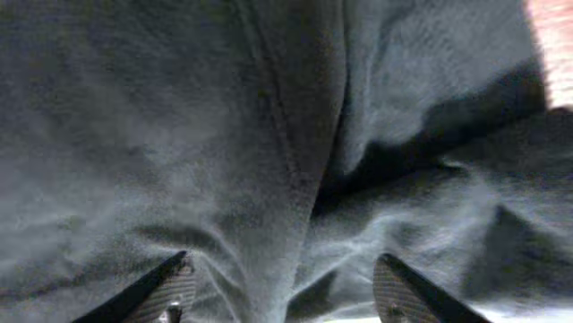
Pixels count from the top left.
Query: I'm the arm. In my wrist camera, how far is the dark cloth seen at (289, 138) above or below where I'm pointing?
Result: Up 0.036 m
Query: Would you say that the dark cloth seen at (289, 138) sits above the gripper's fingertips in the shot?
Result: Yes
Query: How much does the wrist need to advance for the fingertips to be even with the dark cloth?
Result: 0.022 m
